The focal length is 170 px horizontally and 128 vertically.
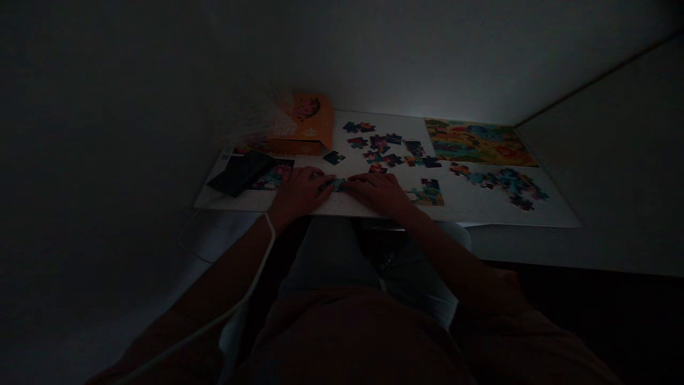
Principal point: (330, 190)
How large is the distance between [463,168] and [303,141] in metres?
0.436

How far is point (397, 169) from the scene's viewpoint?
0.426 metres

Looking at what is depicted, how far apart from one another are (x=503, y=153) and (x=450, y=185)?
0.253 meters

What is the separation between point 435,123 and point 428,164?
22.4 cm

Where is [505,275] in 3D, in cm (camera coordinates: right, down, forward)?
(66.7, 43.1, 62.9)

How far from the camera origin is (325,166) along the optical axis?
1.356 ft

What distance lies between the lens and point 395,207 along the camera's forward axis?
334 millimetres

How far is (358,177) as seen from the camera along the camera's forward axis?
0.364 m

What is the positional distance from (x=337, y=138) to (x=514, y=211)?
504 millimetres

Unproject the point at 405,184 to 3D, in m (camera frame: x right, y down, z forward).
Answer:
(0.183, -0.018, 0.406)

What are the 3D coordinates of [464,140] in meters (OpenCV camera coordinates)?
(0.408, -0.202, 0.504)

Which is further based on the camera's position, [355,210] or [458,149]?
[458,149]

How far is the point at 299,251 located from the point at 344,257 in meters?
0.141

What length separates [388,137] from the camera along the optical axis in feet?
1.573

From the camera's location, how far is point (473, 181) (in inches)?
16.95

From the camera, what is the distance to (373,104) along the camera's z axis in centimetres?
54.2

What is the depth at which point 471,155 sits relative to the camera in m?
0.475

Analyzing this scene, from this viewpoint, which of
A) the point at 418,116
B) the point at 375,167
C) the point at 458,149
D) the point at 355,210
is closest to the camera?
the point at 355,210

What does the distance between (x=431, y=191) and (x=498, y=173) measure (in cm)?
22.1

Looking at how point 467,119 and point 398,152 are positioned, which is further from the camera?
point 467,119

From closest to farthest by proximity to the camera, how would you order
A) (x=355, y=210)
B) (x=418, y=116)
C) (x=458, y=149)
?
(x=355, y=210) → (x=458, y=149) → (x=418, y=116)

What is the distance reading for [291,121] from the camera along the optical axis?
14.72 inches

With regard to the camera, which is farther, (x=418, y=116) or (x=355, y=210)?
(x=418, y=116)
